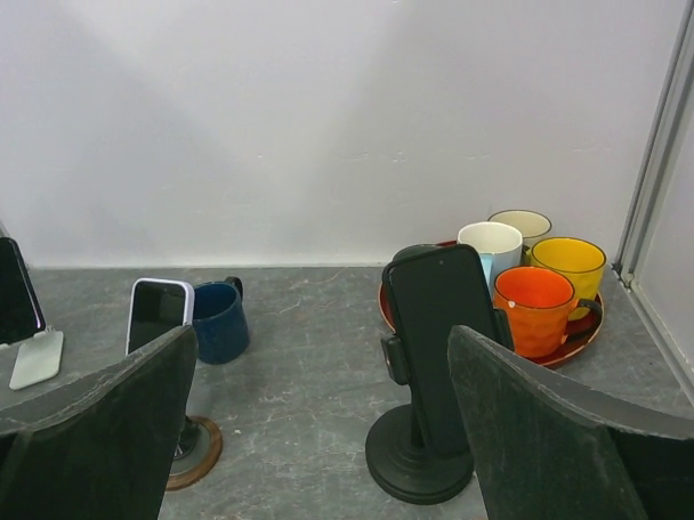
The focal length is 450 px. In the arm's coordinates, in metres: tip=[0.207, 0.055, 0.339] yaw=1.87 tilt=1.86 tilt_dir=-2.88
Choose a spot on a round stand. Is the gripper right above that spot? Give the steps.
Round stand: pixel (418, 478)
Spot straight below the gripper: below the picture
Error right in the picture ≈ 0.048 m
Error up in the picture ≈ 0.141 m
Picture right, in the arm's axes = (cos(yaw), sin(yaw)) = (cos(1.87), sin(1.87)) = (-0.295, 0.956)
Picture up, in the arm's axes = (-sin(yaw), cos(yaw)) = (-0.956, -0.295)
Move = error right × picture right + error up × picture up = 0.048 × (-0.295, 0.956) + 0.141 × (-0.956, -0.295) = (-0.149, 0.004) m
Target = tip + move = (0.207, 0.055) + (-0.149, 0.004) = (0.058, 0.059) m
Length of the move = √((-0.149)² + 0.004²) = 0.149 m
Lined up (within 0.02 m)? 0.149 ≥ 0.02, so no
